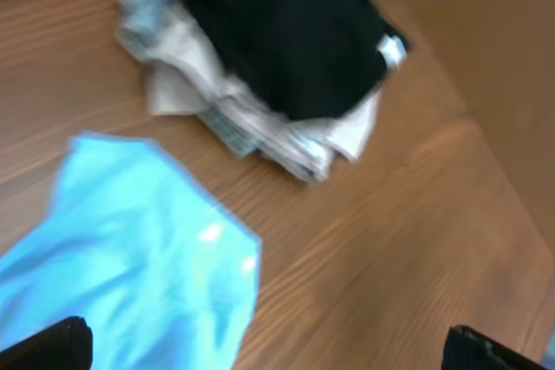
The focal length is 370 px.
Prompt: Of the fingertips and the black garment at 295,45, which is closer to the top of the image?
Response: The black garment at 295,45

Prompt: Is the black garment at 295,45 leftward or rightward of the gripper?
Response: Right

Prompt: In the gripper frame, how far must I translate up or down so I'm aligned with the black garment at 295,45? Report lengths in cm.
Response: Up 5.6cm

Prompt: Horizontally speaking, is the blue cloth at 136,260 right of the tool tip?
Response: No

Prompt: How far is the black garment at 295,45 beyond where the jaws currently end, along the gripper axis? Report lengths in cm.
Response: 29.7cm

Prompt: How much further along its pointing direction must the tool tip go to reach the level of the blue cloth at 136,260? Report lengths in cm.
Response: 21.9cm

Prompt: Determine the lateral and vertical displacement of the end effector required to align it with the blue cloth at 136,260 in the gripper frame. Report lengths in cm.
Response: Left 12.6cm, then down 12.7cm

